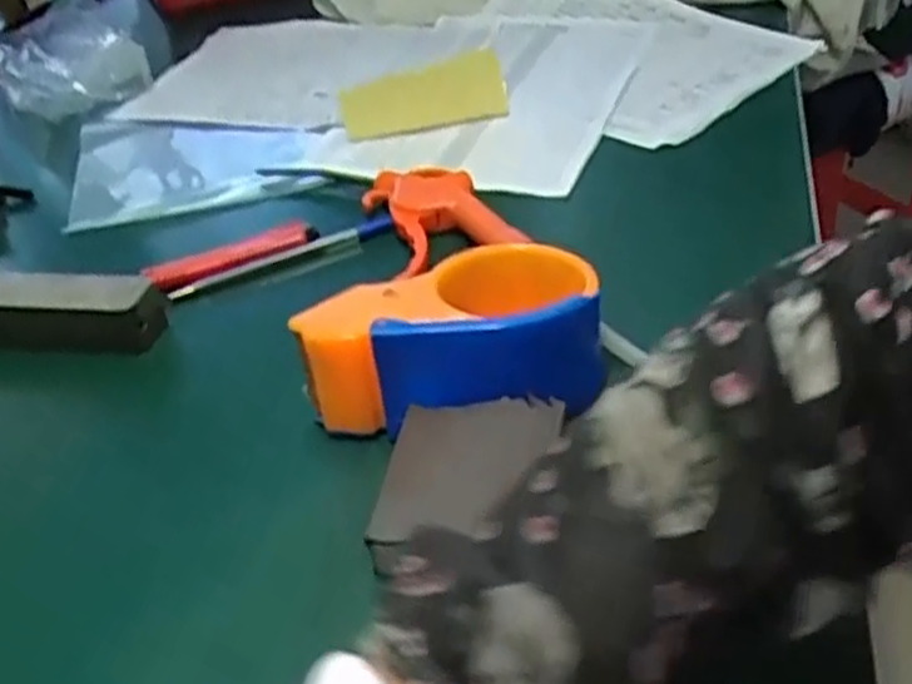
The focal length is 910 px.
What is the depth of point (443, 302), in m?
0.398
